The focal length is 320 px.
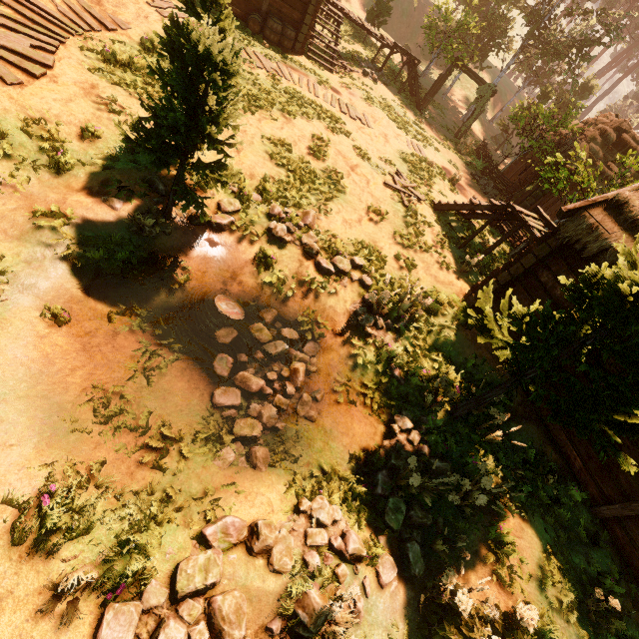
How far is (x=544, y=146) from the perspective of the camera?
747 inches

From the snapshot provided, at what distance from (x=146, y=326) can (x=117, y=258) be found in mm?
1445

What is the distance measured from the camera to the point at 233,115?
5199 mm

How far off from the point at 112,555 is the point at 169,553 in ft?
2.19

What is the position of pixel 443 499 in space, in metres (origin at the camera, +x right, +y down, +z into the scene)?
(2.52, 3.65, 6.47)

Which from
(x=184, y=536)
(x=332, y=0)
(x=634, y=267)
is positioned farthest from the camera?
(x=332, y=0)

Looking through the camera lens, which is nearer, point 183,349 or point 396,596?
point 396,596

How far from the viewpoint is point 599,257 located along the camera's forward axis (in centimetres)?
712

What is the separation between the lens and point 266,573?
4.39 m

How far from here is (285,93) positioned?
490 inches

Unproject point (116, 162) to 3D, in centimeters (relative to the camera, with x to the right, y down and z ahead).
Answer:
(-456, -353, 717)

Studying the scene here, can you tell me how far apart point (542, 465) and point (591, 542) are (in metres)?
1.58

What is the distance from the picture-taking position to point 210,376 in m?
6.45

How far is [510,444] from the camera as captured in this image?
25.7ft

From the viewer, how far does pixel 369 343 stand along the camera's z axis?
27.4ft

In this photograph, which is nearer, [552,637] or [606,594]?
[552,637]

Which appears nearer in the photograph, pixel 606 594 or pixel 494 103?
pixel 606 594

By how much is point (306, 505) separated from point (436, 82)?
2826cm

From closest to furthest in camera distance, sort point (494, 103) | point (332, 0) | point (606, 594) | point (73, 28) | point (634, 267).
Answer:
1. point (634, 267)
2. point (606, 594)
3. point (73, 28)
4. point (332, 0)
5. point (494, 103)

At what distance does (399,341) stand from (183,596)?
21.1 ft

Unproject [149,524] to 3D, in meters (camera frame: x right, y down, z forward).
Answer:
(-2.28, 2.75, 4.29)

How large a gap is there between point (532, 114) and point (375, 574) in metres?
38.3

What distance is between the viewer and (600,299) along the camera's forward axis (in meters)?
4.85
